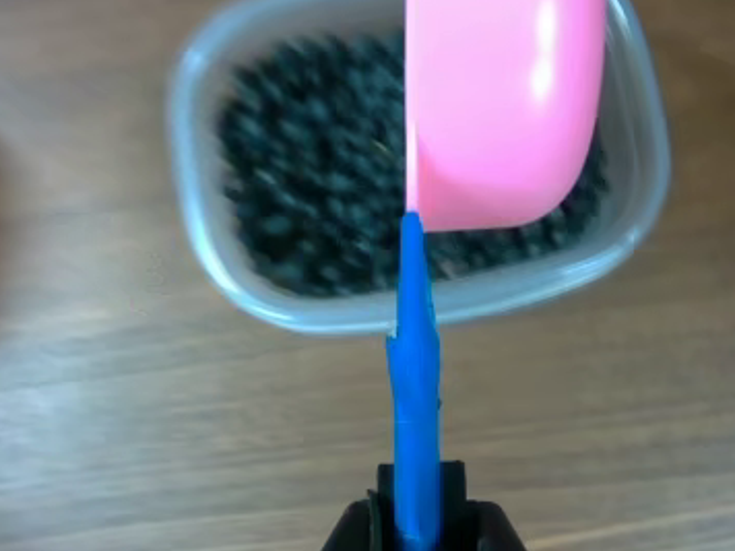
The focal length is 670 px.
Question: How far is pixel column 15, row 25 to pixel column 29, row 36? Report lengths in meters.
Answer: 0.008 m.

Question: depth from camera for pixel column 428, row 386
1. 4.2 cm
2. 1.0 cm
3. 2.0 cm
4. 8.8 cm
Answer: 4

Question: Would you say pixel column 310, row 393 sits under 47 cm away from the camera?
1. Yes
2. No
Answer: 1

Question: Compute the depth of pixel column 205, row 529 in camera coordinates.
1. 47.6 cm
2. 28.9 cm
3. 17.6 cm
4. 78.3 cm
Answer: 2

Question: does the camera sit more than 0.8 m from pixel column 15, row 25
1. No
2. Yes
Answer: 1

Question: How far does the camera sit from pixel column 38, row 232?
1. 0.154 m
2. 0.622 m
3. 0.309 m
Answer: 3

